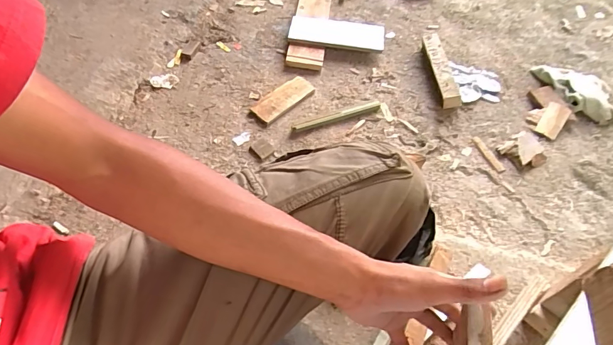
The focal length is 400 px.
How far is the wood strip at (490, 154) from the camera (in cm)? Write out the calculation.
Edges: (473, 137), (502, 172)
Real span ≈ 10.4 cm
Apparent span = √((502 − 473)² + (172 − 137)²) = 45 px
Depth = focal length × real span ÷ apparent span = 400 × 10.4 ÷ 45 = 92.4 cm
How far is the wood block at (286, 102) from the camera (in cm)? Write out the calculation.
Edges: (256, 117), (308, 81)
Real span ≈ 15.7 cm
Apparent span = √((308 − 256)² + (117 − 81)²) = 63 px
Depth = focal length × real span ÷ apparent span = 400 × 15.7 ÷ 63 = 99.7 cm
